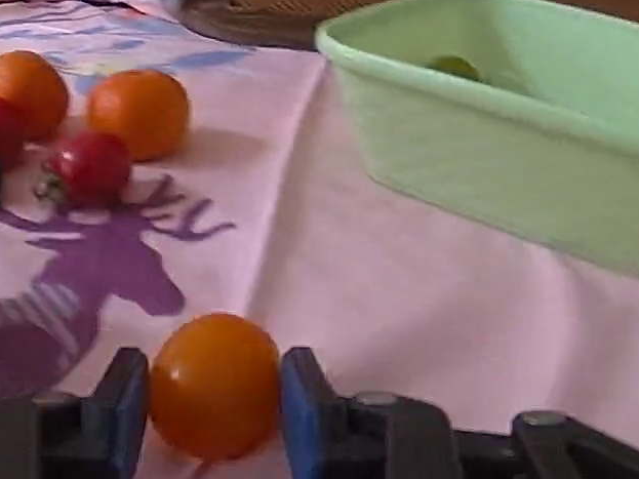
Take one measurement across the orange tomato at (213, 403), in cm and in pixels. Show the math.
Real size ≈ 2.9 cm
Edges: (213, 313), (213, 463)
Size in the image = 463 - 313 = 150 px
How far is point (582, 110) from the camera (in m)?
0.345
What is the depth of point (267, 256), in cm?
22.9
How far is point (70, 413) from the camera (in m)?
0.099
